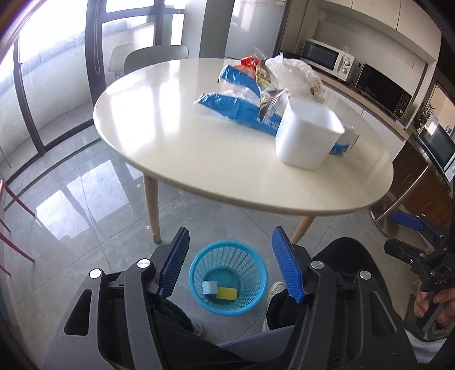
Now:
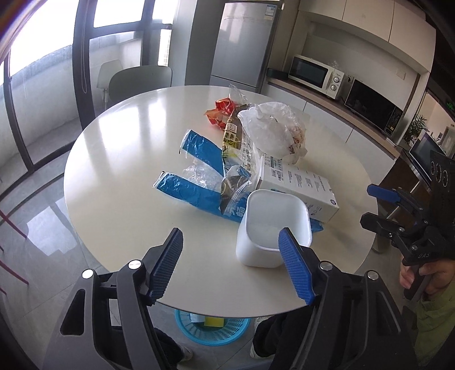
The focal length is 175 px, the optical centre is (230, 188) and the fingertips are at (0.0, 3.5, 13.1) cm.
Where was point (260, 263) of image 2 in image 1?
[299, 159]
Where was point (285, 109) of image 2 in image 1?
[303, 65]
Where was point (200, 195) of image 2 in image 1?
[240, 107]
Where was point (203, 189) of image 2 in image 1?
[243, 101]
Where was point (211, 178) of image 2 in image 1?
[249, 97]
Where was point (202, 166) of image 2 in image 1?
[241, 88]
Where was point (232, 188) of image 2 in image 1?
[270, 97]
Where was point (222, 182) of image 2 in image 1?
[261, 95]
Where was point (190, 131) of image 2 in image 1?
[227, 66]
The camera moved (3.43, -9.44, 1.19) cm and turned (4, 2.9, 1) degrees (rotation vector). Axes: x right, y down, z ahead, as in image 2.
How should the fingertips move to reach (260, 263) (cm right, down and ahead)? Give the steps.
In image 1: (299, 159)
Lens distortion: too large to triangulate
Estimated depth ≈ 15.6 cm
Right of the camera ≈ 2.9 cm
Down from the camera ≈ 7.2 cm
From the fingertips = (right, down, depth) - fingertips = (2.9, 7.2, 15.6) - (0.0, 3.5, 13.1) = (2.9, 3.7, 2.5) cm
Would closing now pinch that exact spot? no
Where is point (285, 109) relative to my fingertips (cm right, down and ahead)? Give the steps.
In image 1: (303, 65)
Lens distortion: too large to triangulate
Estimated depth ≈ 27.2 cm
Right of the camera ≈ 9.5 cm
Down from the camera ≈ -13.7 cm
From the fingertips = (right, down, depth) - fingertips = (9.5, -13.7, 27.2) - (0.0, 3.5, 13.1) = (9.5, -17.2, 14.1) cm
Would closing now pinch that exact spot? no
